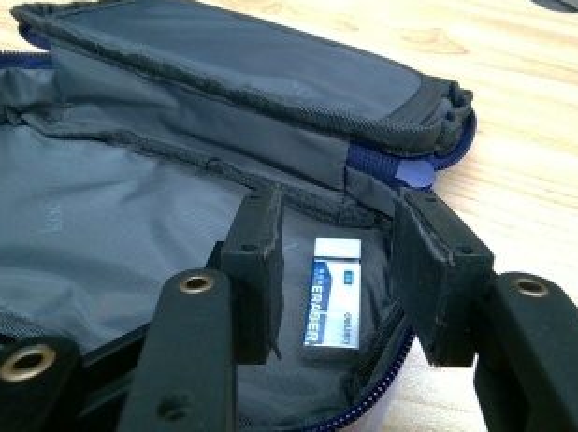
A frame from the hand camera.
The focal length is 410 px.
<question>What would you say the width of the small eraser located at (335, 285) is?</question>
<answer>The true width of the small eraser located at (335, 285) is 0.7 in.</answer>
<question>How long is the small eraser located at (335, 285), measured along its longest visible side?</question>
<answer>Judging from the image, the small eraser located at (335, 285) is about 1.7 in long.</answer>
